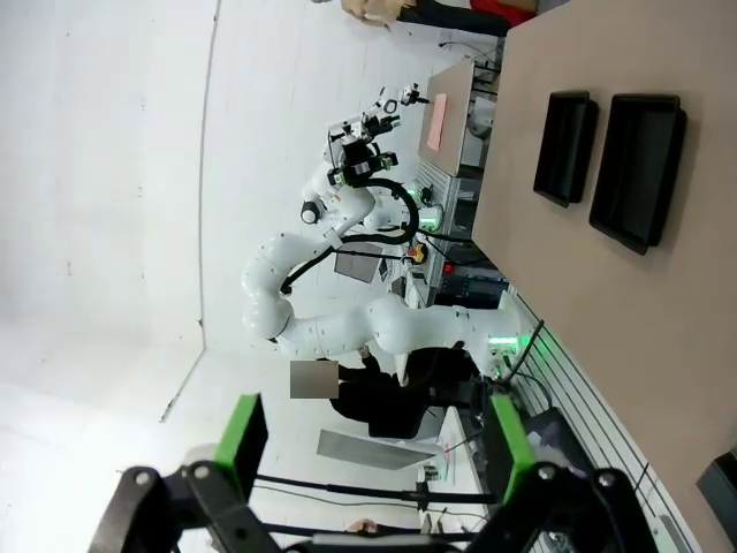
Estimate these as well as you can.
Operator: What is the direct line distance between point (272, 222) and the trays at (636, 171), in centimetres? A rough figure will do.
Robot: 336 cm
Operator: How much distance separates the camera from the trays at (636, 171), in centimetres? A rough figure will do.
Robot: 44 cm
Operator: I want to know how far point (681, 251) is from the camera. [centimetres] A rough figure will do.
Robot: 36 cm
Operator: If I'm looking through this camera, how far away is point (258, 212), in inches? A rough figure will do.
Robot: 138 in
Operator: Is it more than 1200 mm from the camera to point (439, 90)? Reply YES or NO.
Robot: YES
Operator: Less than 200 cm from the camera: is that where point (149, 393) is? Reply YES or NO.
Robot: NO
